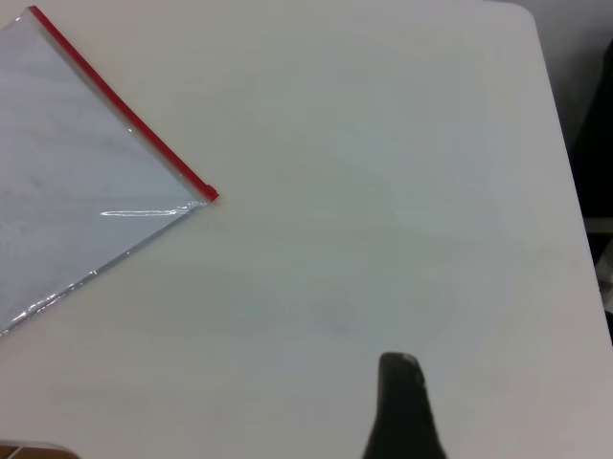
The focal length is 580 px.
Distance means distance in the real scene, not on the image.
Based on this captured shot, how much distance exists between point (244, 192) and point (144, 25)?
26.5cm

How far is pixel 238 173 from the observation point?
573mm

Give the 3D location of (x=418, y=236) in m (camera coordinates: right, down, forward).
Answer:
(0.110, 0.002, 0.547)

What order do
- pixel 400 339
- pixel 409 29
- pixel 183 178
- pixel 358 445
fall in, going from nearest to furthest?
1. pixel 358 445
2. pixel 400 339
3. pixel 183 178
4. pixel 409 29

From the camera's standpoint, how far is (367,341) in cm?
48.9

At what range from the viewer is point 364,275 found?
522 millimetres

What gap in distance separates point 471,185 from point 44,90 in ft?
1.48

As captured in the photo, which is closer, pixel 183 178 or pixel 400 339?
pixel 400 339

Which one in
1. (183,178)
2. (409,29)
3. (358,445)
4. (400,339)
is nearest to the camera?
(358,445)

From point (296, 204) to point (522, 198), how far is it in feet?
0.73

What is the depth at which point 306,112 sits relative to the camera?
0.62m

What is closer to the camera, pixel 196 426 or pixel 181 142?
pixel 196 426

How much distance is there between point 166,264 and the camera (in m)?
0.52

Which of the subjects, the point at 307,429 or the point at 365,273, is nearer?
the point at 307,429

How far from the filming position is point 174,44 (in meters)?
0.67

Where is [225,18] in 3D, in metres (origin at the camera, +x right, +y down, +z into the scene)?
(-0.089, -0.256, 0.693)

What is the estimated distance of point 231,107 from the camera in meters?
0.62

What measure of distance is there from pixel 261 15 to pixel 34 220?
0.36m

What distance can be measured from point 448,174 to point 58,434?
1.371 ft

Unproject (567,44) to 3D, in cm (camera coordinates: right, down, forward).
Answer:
(39.0, -27.9, 86.2)

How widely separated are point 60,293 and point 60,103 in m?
0.22

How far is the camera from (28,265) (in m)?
0.51

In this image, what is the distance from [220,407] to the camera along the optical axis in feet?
1.49
